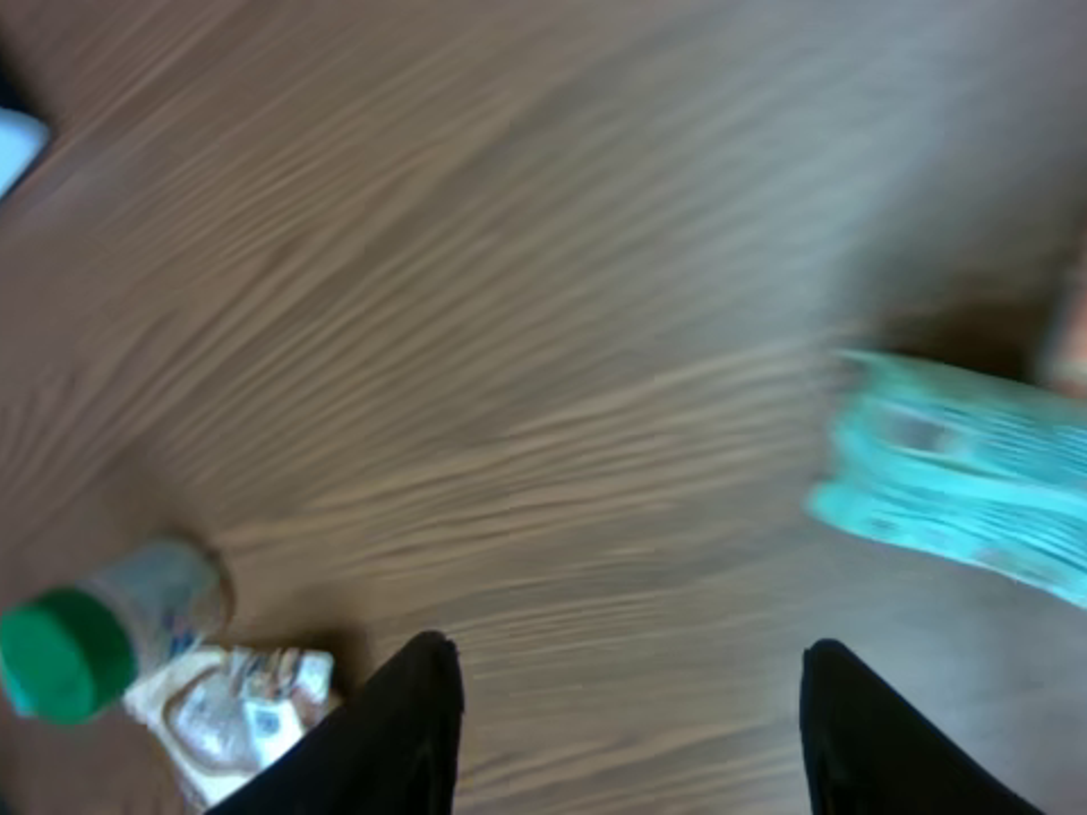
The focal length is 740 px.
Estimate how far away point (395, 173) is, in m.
0.313
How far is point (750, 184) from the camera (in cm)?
26.6
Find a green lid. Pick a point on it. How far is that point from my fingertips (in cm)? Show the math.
Where the fingertips would meet: at (646, 674), depth ~ 9.5 cm
Green lid: at (62, 646), depth ~ 35.0 cm
Forward = object depth - fingertip depth = 35.0 - 9.5 = 25.5 cm
Right of the fingertips ~ -28.1 cm
Down from the fingertips ~ 8.2 cm
Straight-line distance = sqrt(forward**2 + right**2 + down**2) = sqrt(25.5**2 + (-28.1)**2 + 8.2**2) = 38.8 cm
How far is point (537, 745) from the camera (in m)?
0.383
